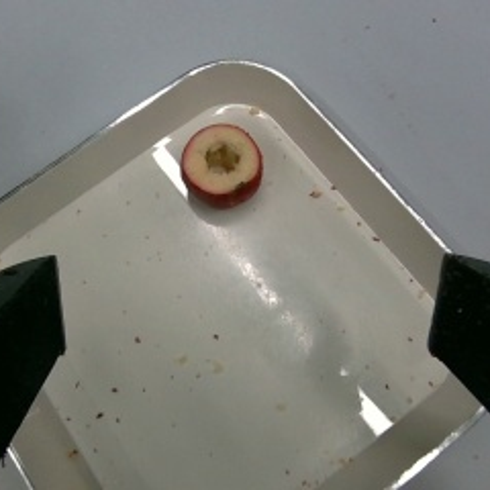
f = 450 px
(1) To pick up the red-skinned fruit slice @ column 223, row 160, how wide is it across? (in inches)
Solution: Roughly 1.1 inches.
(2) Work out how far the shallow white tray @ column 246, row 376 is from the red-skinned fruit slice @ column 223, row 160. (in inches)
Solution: Roughly 3.0 inches.
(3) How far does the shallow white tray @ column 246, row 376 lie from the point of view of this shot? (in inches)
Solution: Roughly 6.0 inches.
